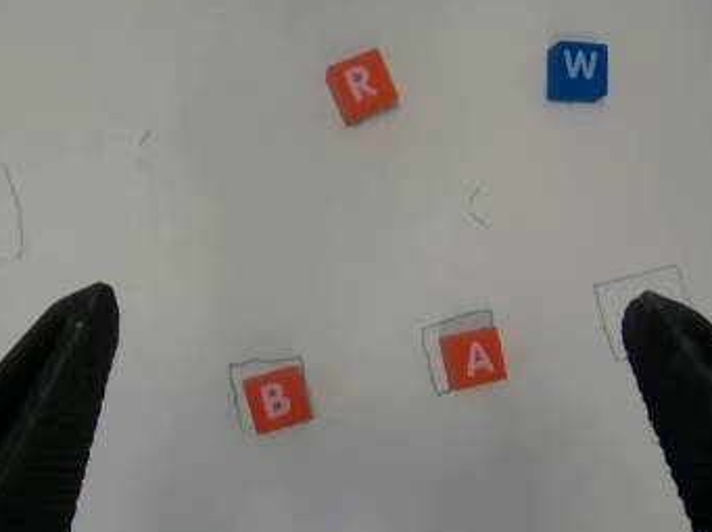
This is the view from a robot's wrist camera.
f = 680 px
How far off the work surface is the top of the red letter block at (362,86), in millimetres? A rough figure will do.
17 mm
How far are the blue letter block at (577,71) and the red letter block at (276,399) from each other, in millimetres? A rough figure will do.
249 mm
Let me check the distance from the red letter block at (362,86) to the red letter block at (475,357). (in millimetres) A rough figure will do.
159 mm
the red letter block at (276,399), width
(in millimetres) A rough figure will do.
31 mm
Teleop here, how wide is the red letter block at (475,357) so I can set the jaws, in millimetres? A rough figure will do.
32 mm
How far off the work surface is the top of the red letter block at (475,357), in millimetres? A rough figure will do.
16 mm
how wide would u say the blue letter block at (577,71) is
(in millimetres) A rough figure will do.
33 mm
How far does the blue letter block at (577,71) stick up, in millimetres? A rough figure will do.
17 mm
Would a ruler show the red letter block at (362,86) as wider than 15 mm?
yes
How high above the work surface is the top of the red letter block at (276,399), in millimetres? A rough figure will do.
15 mm
